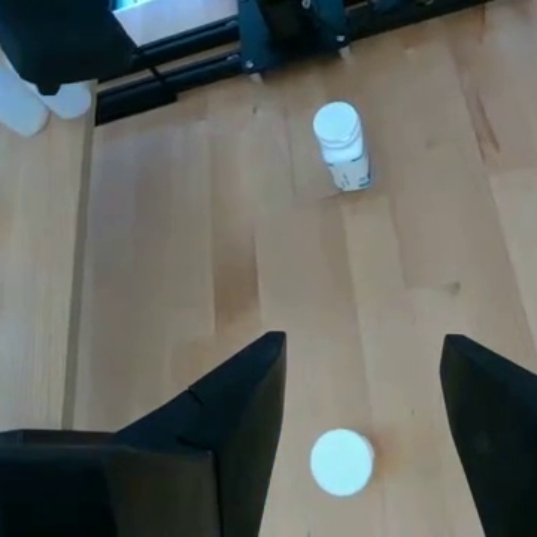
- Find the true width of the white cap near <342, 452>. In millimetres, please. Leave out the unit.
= 44
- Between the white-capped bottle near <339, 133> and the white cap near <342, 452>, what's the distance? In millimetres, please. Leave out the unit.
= 257
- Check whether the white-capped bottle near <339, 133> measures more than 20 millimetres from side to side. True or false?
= True
